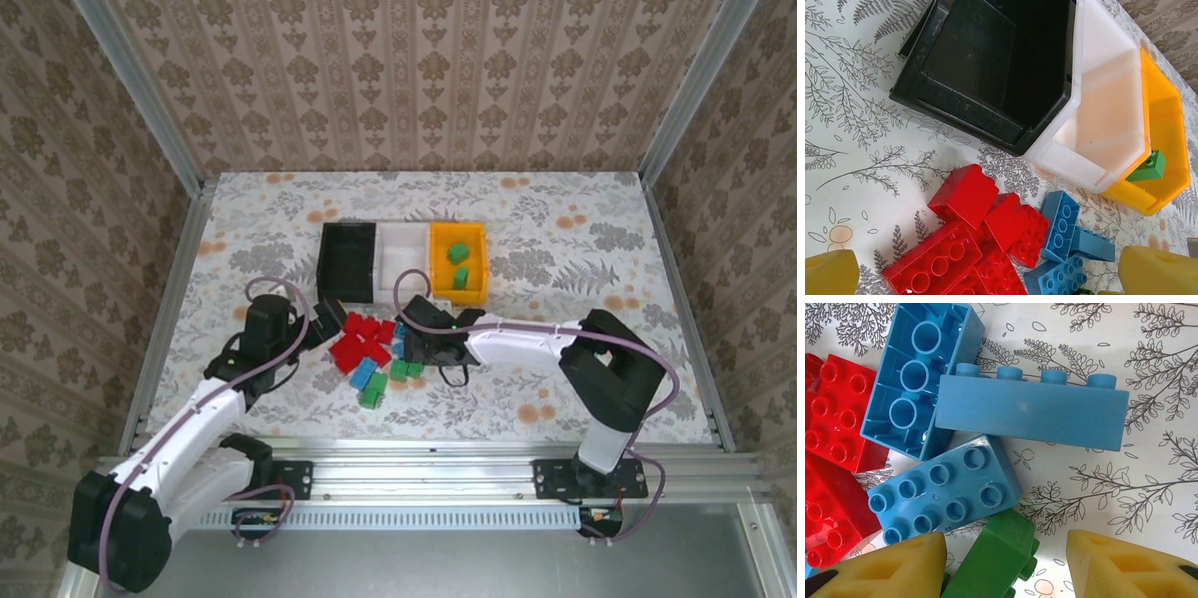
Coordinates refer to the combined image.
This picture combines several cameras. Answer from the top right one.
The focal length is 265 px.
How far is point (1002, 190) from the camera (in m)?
0.252
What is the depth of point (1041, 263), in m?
0.259
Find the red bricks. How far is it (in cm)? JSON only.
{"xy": [960, 271], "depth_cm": 18.7}
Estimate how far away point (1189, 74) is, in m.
0.681
